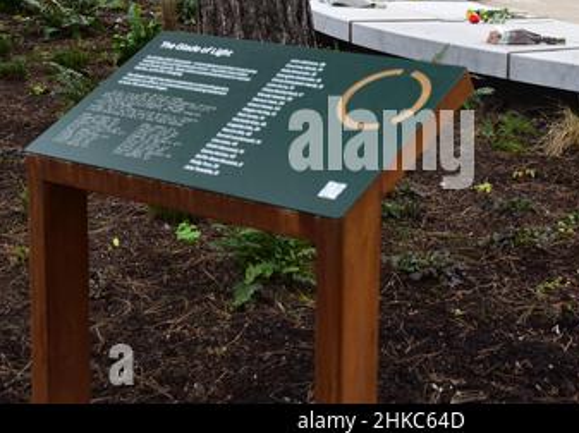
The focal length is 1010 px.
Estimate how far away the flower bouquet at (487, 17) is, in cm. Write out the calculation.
Edges: (465, 16), (515, 15)
Physical size ≈ 36.9 cm
Size in the image = sqrt((515 - 465)^2 + (16 - 15)^2) = 50 px
Depth = focal length * physical size / size in the image = 1010 * 36.9 / 50 = 745.4 cm
